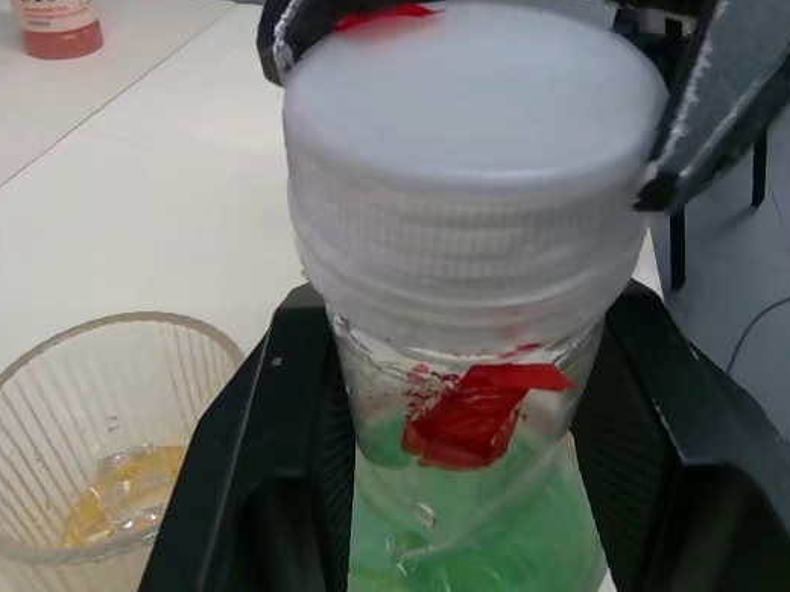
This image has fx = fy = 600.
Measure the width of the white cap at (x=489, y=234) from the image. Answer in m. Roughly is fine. 0.03
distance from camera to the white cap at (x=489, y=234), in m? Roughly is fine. 0.05
